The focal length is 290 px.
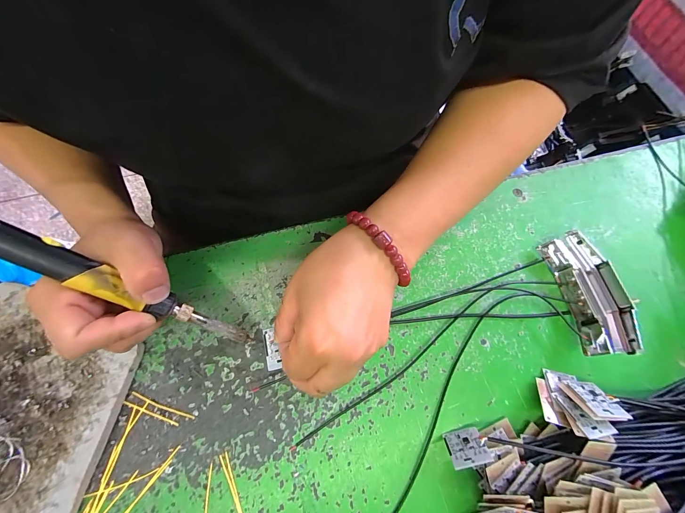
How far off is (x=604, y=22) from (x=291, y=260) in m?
0.260

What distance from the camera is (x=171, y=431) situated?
217mm

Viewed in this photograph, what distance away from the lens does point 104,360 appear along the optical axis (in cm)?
22.1

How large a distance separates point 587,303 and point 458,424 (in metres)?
0.143

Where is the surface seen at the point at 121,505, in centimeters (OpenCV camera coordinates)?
(-15.1, 17.0, 20.1)

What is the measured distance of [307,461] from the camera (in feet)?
0.693

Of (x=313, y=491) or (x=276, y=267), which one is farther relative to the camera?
(x=276, y=267)

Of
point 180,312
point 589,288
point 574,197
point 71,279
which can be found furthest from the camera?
point 574,197

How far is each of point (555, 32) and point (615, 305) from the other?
0.201m

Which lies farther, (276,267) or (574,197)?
(574,197)

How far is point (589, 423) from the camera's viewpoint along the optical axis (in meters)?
0.198

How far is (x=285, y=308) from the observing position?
21.4 centimetres

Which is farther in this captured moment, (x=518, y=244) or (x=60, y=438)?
(x=518, y=244)

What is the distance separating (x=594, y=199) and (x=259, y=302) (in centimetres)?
33.7

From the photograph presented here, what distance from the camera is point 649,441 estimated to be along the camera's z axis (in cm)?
20.7

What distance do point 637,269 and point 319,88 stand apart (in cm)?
31.8

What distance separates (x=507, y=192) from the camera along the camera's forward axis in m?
0.293

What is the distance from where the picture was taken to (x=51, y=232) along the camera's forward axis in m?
1.029

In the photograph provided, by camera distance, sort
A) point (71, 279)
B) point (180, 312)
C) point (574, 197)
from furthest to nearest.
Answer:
point (574, 197)
point (180, 312)
point (71, 279)

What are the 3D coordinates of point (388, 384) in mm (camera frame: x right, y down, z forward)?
(35, 99, 229)

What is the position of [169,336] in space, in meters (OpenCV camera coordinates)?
(-0.141, 0.065, 0.240)

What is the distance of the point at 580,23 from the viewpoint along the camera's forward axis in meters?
0.172

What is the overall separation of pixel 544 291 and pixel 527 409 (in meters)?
0.098
